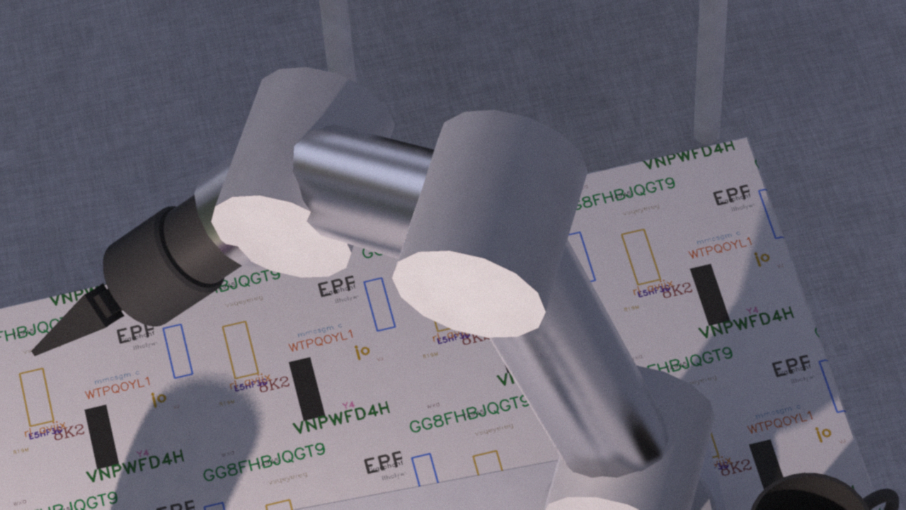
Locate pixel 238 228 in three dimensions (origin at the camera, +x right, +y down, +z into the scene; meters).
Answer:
(-0.148, -0.018, 2.215)

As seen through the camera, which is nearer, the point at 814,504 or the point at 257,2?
the point at 814,504

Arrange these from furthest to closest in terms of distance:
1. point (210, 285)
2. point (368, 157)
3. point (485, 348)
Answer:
point (485, 348)
point (210, 285)
point (368, 157)

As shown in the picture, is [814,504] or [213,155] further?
[213,155]

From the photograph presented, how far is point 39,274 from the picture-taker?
3.350 meters

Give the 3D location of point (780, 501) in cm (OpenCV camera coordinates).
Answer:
(23.7, 17.8, 232.6)

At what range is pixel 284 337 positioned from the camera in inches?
98.28

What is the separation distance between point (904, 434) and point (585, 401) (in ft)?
3.661

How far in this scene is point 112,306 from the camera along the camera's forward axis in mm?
2294

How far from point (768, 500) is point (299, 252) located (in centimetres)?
38.9

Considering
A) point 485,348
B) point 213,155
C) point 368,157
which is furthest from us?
point 213,155

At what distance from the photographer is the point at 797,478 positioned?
90.68 inches

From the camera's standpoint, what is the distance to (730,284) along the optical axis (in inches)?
98.65

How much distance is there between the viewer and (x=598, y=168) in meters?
3.391

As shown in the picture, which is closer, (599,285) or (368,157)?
(368,157)

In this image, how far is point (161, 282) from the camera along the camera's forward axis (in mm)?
2275

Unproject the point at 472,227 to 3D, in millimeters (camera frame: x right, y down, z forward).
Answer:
(12, -17, 2003)

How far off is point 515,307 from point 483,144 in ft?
0.346

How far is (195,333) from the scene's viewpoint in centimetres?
250.1

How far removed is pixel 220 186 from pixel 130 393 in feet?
0.985

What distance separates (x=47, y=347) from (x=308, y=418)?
0.229 meters

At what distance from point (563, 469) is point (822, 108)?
1.238m

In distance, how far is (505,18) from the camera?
11.476ft
